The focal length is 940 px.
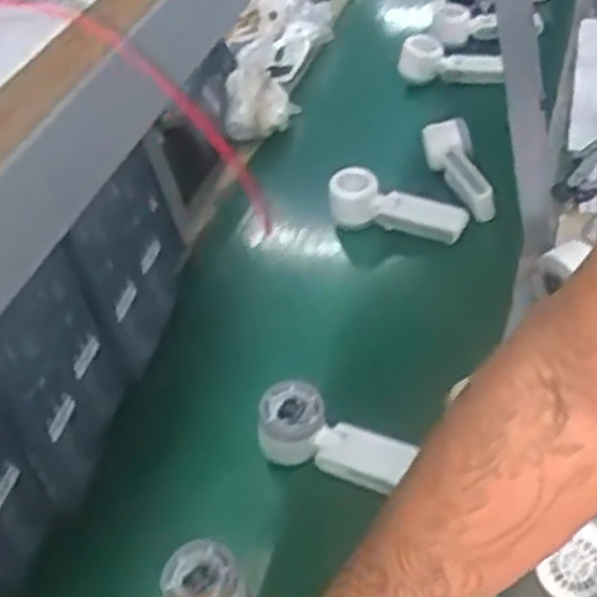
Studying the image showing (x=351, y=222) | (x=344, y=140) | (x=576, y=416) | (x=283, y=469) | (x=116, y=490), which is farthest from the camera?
(x=344, y=140)

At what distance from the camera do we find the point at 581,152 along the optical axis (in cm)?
111.3

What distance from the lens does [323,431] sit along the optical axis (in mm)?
850

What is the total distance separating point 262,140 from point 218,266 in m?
0.263

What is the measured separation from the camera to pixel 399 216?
1.090 meters

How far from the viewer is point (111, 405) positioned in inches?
37.14

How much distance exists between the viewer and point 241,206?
1.240m

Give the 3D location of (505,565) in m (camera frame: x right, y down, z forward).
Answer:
(0.101, 0.130, 0.463)

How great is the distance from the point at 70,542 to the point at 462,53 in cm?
87.1

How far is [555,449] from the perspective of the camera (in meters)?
0.417

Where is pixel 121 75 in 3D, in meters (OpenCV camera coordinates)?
(-0.054, -0.069, 0.290)

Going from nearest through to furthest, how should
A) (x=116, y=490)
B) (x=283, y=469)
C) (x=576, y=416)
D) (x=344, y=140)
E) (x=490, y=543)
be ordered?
(x=576, y=416) < (x=490, y=543) < (x=283, y=469) < (x=116, y=490) < (x=344, y=140)

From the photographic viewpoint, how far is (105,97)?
285 millimetres

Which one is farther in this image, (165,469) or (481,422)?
(165,469)

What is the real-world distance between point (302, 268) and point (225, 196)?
7.09 inches

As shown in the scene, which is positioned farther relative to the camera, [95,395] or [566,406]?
[95,395]

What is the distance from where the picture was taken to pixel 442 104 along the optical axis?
134.2 cm

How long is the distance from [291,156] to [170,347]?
0.424 metres

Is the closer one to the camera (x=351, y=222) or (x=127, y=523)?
(x=127, y=523)

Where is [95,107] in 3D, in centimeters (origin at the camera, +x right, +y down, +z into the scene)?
(-6.0, -5.7, 28.1)

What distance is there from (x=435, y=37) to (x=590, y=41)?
230mm

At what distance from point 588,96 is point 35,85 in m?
1.055

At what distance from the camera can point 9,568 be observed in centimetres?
84.1
